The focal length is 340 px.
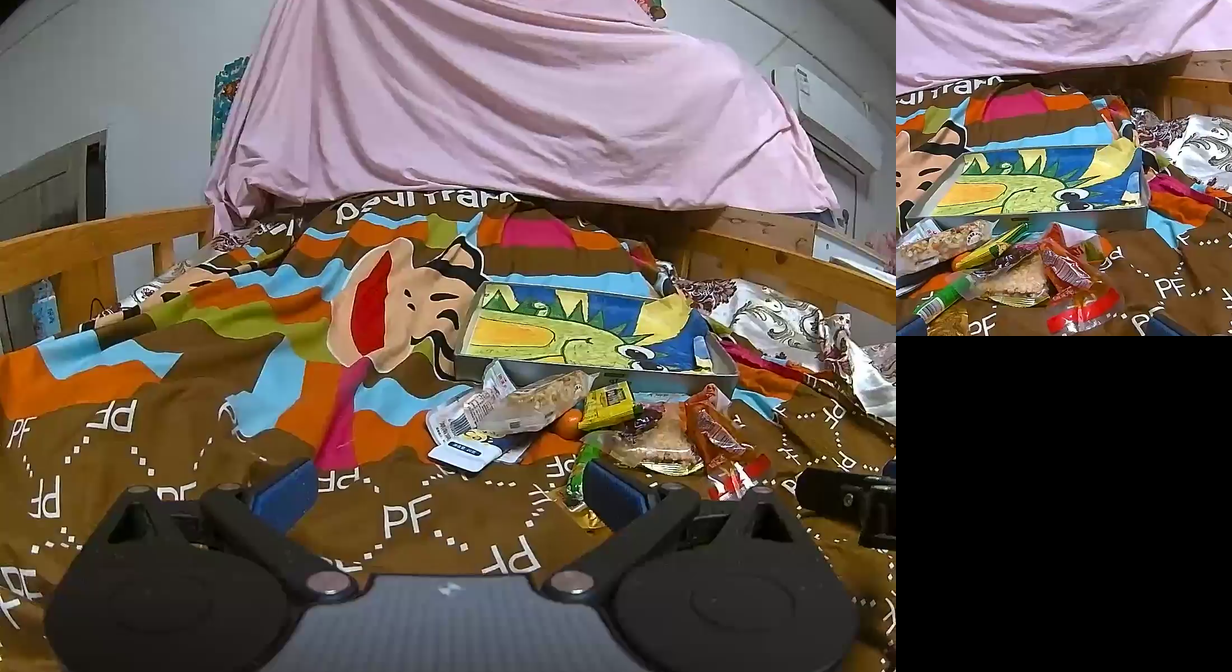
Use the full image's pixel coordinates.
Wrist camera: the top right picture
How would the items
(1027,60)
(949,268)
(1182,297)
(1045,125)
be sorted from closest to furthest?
(1182,297)
(949,268)
(1045,125)
(1027,60)

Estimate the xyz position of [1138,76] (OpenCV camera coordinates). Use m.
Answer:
(0.237, -0.299, 1.055)

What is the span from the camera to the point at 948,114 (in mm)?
770

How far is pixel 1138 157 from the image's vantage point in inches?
22.78

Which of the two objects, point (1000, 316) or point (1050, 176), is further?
point (1050, 176)

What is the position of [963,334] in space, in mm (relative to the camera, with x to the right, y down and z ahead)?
(-87, 143, 261)

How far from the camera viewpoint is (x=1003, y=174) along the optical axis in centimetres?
64.1

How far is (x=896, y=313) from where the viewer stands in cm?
27.8

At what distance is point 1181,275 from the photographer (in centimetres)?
31.3

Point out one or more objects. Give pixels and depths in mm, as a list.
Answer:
- snack packets [997,272]: 323 mm
- shallow dinosaur-printed tray [1032,220]: 435 mm

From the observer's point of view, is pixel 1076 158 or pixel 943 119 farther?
pixel 943 119

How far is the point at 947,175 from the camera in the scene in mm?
622

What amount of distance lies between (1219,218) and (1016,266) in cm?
22.8

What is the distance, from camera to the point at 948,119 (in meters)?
0.729

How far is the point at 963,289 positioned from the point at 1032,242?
9.6cm

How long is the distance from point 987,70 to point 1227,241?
0.735 m

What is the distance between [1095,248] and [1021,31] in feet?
2.292

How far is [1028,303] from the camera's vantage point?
0.294 meters
